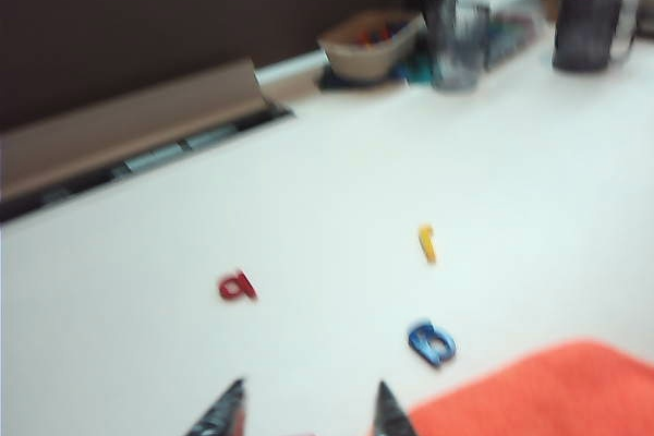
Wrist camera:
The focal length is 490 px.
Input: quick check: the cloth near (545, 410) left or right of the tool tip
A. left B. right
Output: B
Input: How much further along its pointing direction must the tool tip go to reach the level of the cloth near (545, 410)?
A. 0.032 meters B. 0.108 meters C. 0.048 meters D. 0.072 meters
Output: B
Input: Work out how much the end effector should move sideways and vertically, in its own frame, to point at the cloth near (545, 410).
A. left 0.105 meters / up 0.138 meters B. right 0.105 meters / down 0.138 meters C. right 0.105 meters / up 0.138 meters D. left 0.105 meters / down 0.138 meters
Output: B
